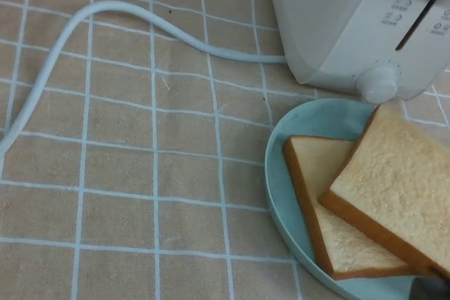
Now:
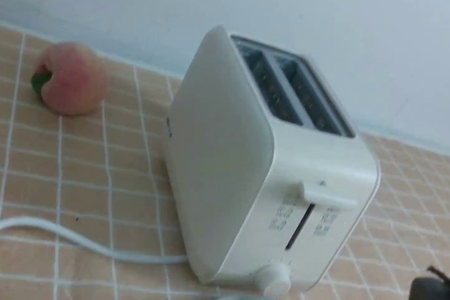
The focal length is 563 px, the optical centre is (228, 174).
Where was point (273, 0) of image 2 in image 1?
out of view
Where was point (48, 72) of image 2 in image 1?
out of view
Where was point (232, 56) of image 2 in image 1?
out of view
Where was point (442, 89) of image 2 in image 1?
out of view
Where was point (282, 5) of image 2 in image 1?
out of view
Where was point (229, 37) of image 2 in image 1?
out of view
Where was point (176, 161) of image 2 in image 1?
out of view
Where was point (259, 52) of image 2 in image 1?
out of view
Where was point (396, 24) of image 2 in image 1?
out of view
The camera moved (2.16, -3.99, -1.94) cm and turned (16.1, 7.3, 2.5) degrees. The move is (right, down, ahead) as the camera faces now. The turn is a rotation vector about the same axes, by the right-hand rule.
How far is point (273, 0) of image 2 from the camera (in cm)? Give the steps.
In image 1: out of view, so can't triangulate
Depth by eye ~ 76.8 cm
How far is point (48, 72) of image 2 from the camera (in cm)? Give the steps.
In image 1: out of view, so can't triangulate
Depth by eye ~ 59.0 cm
